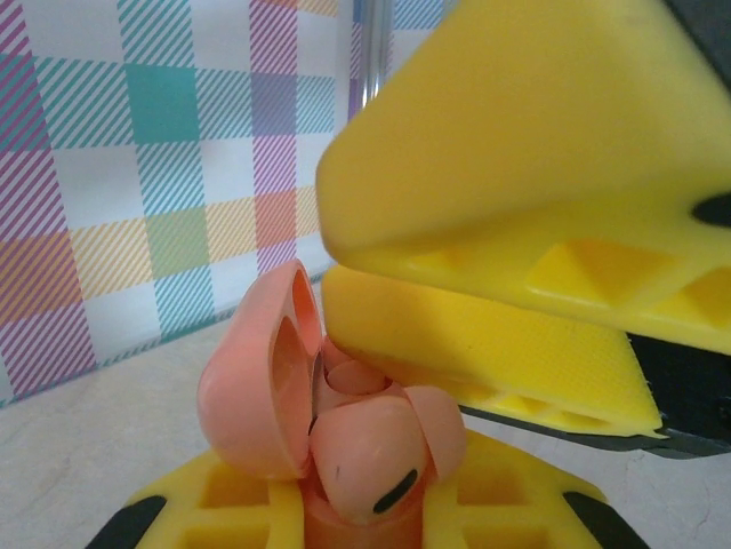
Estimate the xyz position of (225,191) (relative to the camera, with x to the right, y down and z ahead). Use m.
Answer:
(-0.193, -0.122, 0.647)

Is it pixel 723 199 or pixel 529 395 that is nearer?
pixel 723 199

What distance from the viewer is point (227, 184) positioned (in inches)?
25.48

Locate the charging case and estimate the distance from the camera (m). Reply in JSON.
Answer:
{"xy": [256, 390], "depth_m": 0.056}

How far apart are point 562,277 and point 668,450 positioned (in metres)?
0.06

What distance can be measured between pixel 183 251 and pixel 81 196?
0.485ft

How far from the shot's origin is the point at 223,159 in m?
0.63

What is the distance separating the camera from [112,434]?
1.453 feet

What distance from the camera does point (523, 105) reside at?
0.119 ft

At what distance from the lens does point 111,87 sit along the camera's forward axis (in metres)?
0.49

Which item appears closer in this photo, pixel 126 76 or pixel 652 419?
pixel 652 419

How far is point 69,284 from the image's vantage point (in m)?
0.51

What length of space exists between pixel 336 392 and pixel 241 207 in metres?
0.64

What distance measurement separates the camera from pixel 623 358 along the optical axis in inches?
3.22

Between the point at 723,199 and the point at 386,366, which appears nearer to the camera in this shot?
the point at 723,199

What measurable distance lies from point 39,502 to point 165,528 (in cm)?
42.6

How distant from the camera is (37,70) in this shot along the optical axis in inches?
17.25

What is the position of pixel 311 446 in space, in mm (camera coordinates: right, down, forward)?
(-7, 24, 62)
